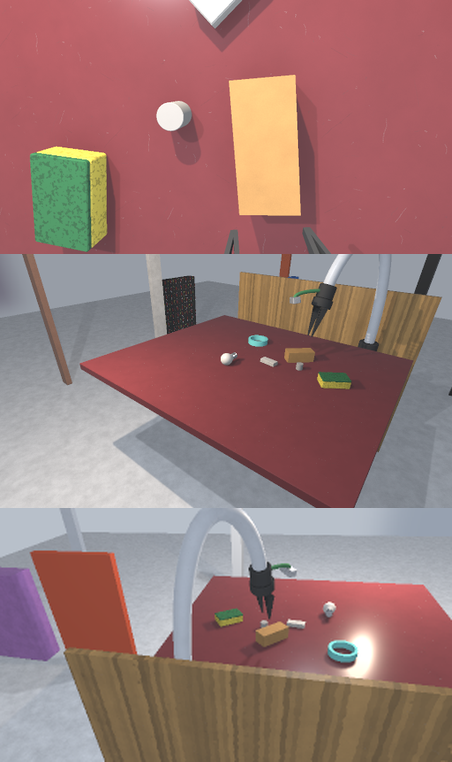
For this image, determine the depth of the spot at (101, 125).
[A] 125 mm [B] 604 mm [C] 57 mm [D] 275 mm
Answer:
[D] 275 mm
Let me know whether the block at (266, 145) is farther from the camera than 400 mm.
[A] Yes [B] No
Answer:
[B] No
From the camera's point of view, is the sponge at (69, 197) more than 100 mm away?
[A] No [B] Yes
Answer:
[B] Yes
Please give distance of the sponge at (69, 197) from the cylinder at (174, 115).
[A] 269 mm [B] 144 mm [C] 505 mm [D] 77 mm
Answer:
[B] 144 mm
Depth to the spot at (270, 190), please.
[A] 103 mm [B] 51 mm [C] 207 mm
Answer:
[C] 207 mm
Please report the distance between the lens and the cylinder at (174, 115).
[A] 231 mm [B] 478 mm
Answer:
[A] 231 mm
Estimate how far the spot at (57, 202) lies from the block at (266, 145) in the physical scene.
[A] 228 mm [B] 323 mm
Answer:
[A] 228 mm
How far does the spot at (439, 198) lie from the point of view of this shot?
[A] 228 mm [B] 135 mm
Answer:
[A] 228 mm
